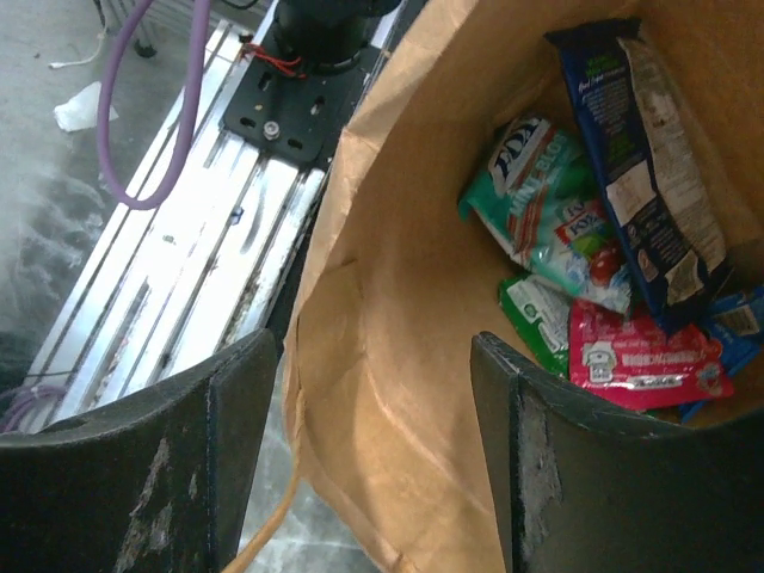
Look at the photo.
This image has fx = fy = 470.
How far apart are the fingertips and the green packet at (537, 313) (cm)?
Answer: 19.3
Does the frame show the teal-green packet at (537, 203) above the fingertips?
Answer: yes
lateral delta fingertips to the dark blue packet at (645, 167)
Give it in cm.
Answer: right 15.6
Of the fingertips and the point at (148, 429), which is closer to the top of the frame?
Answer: the fingertips
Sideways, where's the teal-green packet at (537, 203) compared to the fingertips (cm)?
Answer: right 9.8
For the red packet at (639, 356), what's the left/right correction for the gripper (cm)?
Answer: right 15.4
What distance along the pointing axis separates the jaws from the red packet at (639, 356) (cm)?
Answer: 6.4
